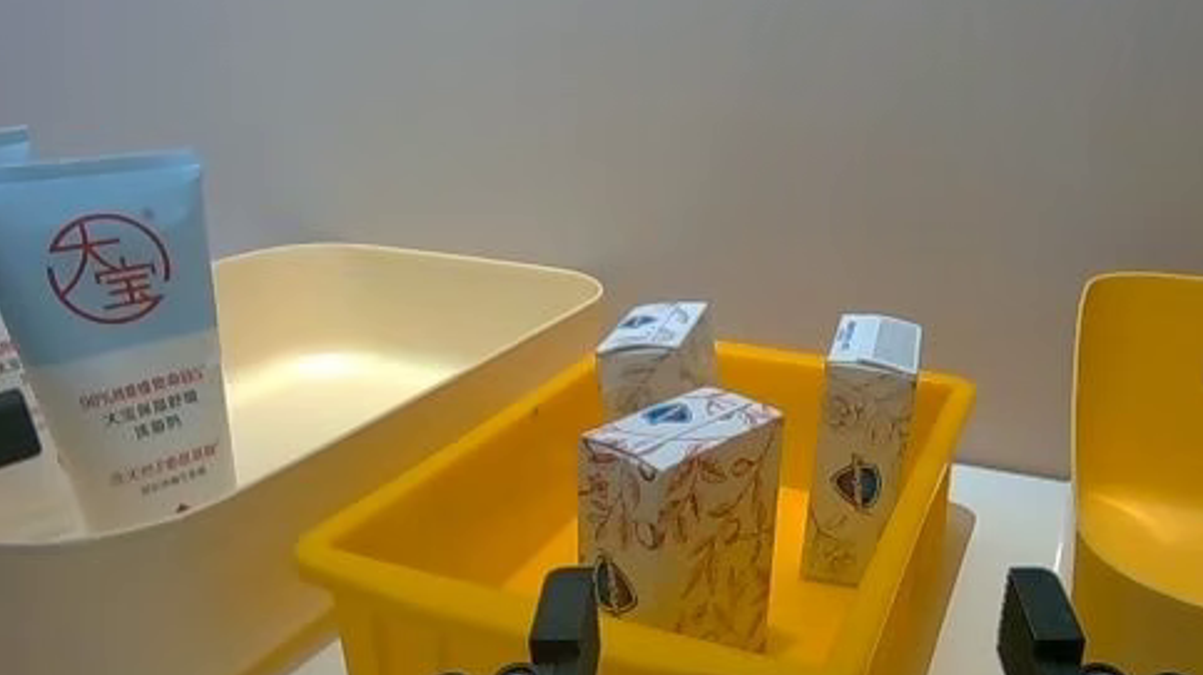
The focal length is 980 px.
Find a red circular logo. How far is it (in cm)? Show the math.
Position in the image: (108, 267)
Edge pixels: (109, 215), (109, 322)
Apparent size = 322 - 215 = 107 px
True size: about 3.7 cm
Depth = focal length * true size / apparent size = 980 * 3.7 / 107 = 33.9 cm
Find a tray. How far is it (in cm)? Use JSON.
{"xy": [364, 352], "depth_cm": 63.8}
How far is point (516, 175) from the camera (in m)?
0.571
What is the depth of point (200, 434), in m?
0.370
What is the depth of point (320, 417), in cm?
57.0
